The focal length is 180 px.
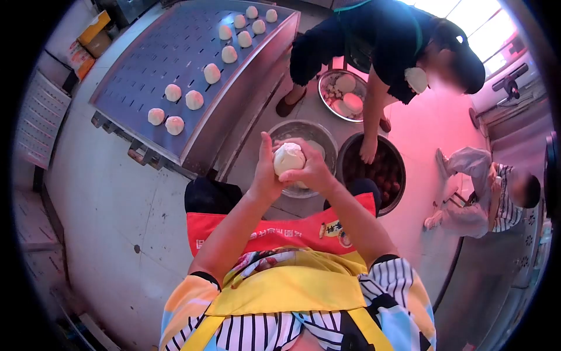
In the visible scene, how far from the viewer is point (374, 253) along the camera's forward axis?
0.32 metres

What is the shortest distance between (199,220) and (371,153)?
773mm

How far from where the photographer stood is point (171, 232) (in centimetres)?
78.2

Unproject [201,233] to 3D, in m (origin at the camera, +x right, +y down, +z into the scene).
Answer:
(-0.229, 0.153, 0.432)

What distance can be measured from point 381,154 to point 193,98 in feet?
3.16

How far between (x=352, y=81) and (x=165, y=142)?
1096mm

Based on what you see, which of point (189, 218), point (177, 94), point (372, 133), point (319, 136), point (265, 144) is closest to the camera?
point (265, 144)

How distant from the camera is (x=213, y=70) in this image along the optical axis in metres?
0.54

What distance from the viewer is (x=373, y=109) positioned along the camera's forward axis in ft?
2.15

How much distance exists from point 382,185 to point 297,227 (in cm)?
59.3

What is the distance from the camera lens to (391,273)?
25.5 cm

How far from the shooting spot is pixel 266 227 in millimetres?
539

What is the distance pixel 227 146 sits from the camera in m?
0.70

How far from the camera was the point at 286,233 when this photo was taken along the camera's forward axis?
0.54 m

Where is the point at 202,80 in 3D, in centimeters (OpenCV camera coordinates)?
(-33.3, -38.5, 58.5)

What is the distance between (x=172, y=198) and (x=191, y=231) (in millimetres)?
491

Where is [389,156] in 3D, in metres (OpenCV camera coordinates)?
(0.593, -0.117, 0.907)

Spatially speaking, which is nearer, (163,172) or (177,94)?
(177,94)

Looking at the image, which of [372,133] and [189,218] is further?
[372,133]

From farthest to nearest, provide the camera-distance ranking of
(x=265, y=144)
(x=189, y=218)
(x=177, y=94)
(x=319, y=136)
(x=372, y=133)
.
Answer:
(x=319, y=136) > (x=372, y=133) > (x=177, y=94) > (x=189, y=218) > (x=265, y=144)

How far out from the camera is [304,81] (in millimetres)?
726

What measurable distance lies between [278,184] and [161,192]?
2.535ft
